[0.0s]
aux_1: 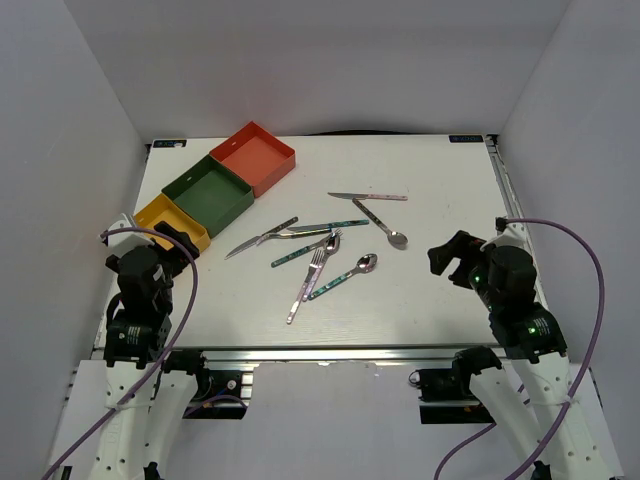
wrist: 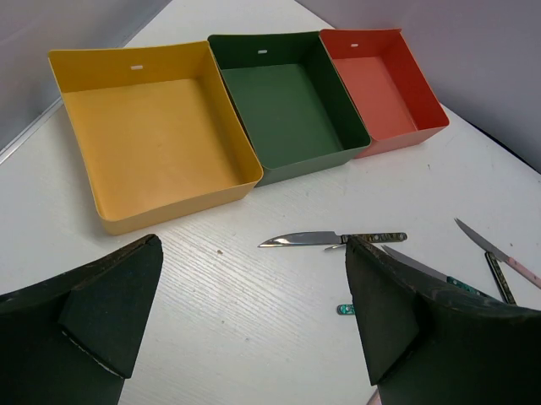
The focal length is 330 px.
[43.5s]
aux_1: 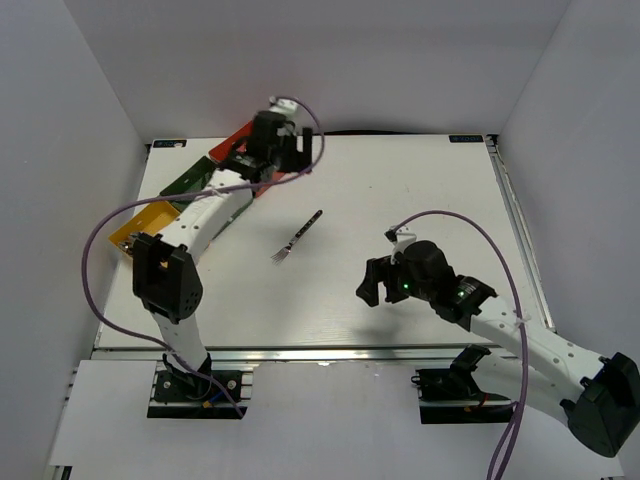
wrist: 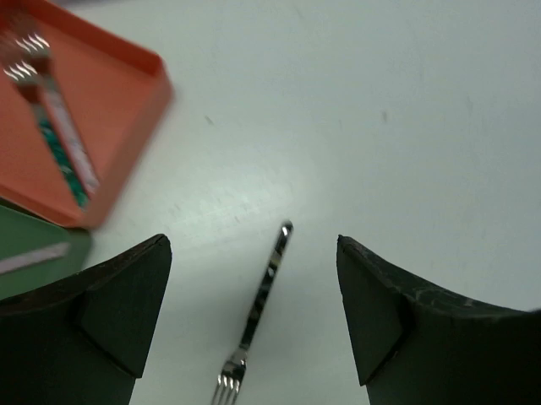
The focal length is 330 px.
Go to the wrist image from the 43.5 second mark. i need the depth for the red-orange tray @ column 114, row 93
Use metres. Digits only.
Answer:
0.371
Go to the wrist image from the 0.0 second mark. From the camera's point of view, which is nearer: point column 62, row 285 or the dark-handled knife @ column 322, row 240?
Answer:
point column 62, row 285
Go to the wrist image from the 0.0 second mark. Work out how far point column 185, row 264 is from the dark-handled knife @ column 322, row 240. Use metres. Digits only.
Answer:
0.184
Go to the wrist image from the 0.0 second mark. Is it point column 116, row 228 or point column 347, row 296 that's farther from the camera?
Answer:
point column 347, row 296
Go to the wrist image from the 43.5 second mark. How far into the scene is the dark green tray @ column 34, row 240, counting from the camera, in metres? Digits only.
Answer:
0.341
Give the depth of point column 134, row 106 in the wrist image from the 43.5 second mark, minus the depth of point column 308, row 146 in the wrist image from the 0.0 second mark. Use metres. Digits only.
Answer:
-0.128
